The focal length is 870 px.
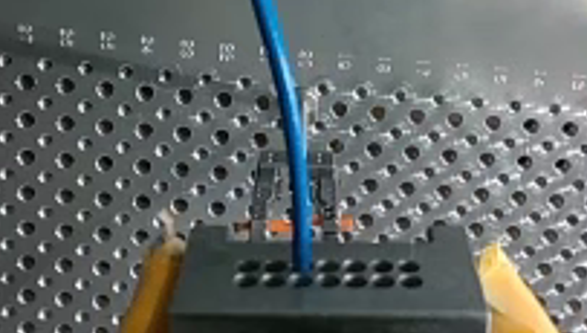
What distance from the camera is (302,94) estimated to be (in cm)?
44.2

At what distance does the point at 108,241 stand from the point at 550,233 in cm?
23.9

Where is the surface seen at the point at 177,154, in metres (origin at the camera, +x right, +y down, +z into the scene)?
(-0.060, -0.006, 0.456)

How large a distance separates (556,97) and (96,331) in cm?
28.1

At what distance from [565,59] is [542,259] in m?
0.11

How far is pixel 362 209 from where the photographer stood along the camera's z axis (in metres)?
0.46

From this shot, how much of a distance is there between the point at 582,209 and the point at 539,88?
73mm

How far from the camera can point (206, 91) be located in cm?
44.4

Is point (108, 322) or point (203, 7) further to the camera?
point (108, 322)

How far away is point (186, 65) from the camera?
0.44m

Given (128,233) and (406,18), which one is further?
(128,233)

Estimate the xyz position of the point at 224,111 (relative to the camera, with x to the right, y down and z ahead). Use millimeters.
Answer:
(-36, -28, 448)

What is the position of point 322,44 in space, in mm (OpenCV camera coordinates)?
(15, -61, 436)

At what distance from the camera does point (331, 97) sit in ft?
1.46

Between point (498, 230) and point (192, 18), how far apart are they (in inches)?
7.75

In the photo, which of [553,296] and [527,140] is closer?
[527,140]

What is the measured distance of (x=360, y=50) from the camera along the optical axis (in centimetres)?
43.7

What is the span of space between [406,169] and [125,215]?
0.15 metres

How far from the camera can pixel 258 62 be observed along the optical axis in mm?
440

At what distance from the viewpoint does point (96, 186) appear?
462 mm

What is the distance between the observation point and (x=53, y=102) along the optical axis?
1.467ft
